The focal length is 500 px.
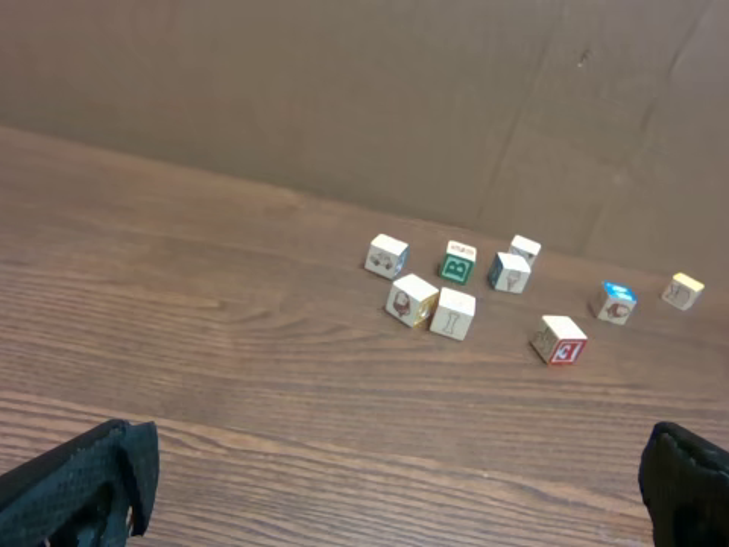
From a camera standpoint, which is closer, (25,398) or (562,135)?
(25,398)

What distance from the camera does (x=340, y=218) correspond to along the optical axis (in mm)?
575

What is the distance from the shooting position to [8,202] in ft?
1.470

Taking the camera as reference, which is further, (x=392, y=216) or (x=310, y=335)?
(x=392, y=216)

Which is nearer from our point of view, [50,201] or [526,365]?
[526,365]

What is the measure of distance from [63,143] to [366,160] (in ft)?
1.161

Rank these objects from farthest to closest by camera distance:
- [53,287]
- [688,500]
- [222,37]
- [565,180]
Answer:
1. [565,180]
2. [222,37]
3. [53,287]
4. [688,500]

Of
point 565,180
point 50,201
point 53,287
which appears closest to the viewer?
point 53,287

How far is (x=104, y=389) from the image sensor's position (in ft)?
0.969

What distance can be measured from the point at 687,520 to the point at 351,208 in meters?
0.546

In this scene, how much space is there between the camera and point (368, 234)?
21.73 inches

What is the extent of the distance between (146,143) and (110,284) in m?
0.288

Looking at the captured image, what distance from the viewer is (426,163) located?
0.597 meters

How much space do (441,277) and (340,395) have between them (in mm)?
210

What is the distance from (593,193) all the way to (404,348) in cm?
36.5

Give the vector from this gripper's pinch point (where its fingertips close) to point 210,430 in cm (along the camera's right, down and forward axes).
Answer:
(-9.1, 5.7, 19.2)

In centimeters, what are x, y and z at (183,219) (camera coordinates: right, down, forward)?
(-17.8, -5.3, 49.0)

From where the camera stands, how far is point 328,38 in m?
0.534

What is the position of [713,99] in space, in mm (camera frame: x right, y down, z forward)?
(393, -196, 540)

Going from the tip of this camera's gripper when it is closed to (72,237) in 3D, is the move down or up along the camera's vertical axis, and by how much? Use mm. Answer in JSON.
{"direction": "up", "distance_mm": 64}

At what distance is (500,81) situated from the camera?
0.544 metres

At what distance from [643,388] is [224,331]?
1.156 ft

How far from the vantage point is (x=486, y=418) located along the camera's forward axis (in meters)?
0.345

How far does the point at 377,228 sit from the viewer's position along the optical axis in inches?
22.55

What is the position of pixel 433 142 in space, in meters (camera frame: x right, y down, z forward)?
(0.082, -0.156, 0.583)

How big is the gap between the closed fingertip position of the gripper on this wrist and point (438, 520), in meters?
0.205

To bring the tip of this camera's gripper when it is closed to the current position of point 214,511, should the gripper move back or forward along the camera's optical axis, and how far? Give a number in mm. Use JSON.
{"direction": "forward", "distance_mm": 151}
